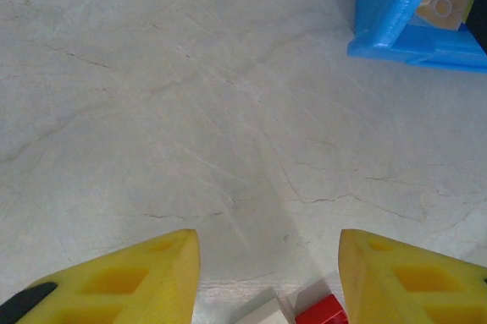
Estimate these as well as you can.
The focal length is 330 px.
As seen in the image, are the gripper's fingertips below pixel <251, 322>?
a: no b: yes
a

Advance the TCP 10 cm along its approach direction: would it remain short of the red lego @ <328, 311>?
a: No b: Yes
a

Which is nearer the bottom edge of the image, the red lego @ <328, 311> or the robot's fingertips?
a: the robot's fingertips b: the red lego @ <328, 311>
b

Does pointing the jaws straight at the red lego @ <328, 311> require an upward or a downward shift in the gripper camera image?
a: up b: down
b

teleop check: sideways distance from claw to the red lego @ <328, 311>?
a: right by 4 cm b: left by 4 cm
a

